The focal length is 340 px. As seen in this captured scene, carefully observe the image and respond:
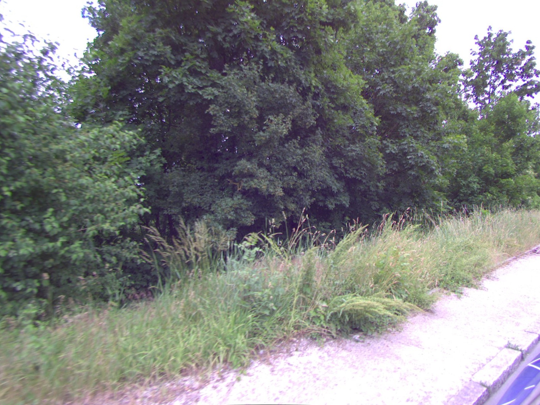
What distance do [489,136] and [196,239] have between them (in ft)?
62.7

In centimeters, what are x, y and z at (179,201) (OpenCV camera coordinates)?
(-208, -1, 766)

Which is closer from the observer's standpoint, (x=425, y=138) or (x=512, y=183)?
(x=425, y=138)

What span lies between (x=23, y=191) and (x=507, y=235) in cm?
1011

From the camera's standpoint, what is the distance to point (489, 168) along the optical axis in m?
18.5

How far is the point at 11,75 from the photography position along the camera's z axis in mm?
2966

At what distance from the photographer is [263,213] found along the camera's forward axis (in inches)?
296

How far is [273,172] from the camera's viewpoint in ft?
23.2

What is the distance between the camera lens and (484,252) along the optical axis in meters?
6.69

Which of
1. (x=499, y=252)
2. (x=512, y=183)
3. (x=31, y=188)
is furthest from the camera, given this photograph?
(x=512, y=183)

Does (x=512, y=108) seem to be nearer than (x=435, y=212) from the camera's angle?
No

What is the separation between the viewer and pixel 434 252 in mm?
6173

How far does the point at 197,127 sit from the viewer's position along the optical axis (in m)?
6.90

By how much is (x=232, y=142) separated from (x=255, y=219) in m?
1.90

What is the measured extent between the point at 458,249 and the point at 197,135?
5744 millimetres

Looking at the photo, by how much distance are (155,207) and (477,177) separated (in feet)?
58.3

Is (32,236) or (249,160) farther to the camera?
(249,160)

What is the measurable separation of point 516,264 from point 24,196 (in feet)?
29.6

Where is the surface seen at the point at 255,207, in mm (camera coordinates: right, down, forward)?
(-337, 112, 7564)

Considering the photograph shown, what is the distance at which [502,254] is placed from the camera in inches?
296

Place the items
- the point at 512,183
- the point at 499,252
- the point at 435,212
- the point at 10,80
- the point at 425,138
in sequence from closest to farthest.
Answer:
the point at 10,80, the point at 499,252, the point at 425,138, the point at 435,212, the point at 512,183

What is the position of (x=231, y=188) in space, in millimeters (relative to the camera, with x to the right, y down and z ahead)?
(-946, -333, 8081)

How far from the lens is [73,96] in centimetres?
377
